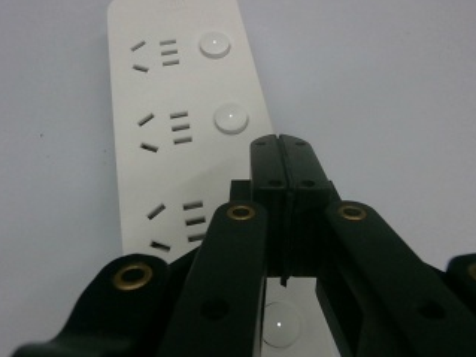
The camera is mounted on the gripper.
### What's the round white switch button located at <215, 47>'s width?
Looks like 1.4 centimeters.

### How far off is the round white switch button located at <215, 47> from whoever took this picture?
The camera is 15.6 centimeters from the round white switch button located at <215, 47>.

